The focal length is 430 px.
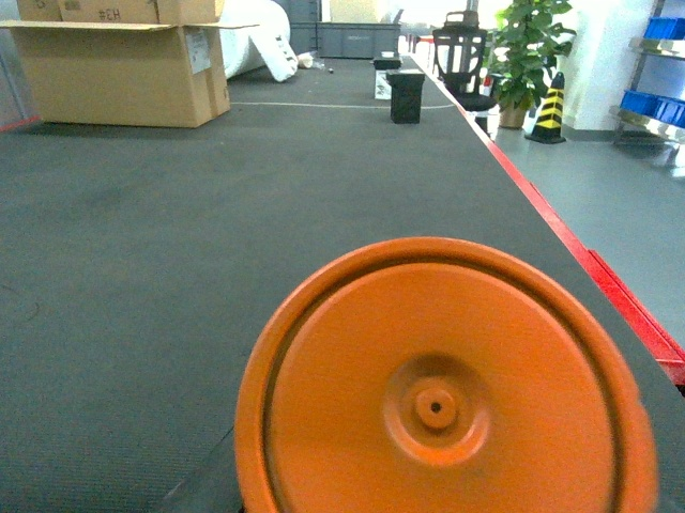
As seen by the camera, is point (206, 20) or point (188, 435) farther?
point (206, 20)

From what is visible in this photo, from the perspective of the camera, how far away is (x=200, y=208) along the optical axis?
2.342 feet

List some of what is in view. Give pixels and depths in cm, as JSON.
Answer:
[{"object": "orange cap", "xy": [439, 397], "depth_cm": 7.2}]

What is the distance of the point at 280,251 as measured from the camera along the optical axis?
590 millimetres

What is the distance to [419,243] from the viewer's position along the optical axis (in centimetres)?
7.2

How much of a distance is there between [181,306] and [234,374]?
13.1 centimetres

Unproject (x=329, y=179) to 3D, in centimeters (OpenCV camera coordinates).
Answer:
(-4.0, -17.3, 85.2)

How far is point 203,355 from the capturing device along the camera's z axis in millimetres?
413

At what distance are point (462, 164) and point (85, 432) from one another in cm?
83.9

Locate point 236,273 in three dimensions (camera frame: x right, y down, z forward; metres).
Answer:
(-0.142, 0.008, 0.539)

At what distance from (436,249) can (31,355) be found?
0.472 meters

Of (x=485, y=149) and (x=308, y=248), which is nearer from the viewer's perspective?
(x=308, y=248)

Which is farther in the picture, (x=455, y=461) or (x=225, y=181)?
(x=225, y=181)

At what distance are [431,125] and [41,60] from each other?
1047mm

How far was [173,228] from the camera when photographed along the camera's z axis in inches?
25.60

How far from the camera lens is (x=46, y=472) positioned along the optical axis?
0.313m

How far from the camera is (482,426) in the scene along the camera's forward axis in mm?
70

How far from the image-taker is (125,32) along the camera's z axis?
1.048 m
